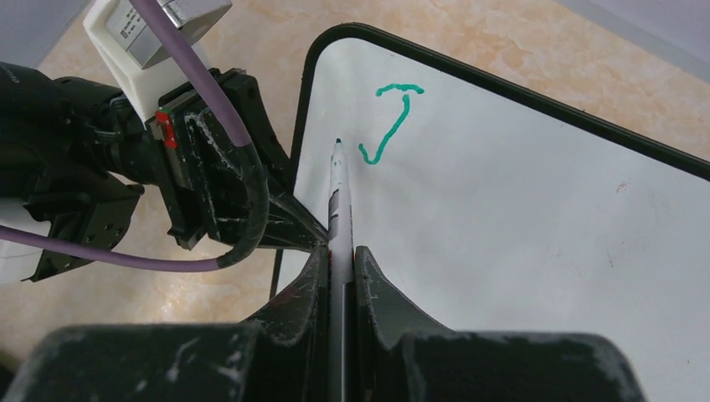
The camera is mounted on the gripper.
Between the teal-green marker @ (x=339, y=193) and the board @ (x=519, y=218), the object deeper in the scene is the board.
Point (x=188, y=314) has a depth from the camera of 380mm.
Comparing how far point (x=208, y=247) and point (x=58, y=140) are from the camera, the nearer is point (x=58, y=140).
The distance of the teal-green marker @ (x=339, y=193) from point (x=486, y=195) is about 80mm.
Point (x=435, y=113) appears at a camera distance of 172mm.
Seen from the camera, point (x=486, y=195) lies at a depth of 186mm.
Measured from the camera, point (x=616, y=263) is 180mm away.
The segment joining the board @ (x=519, y=218) and point (x=616, y=263) has a length of 52mm.
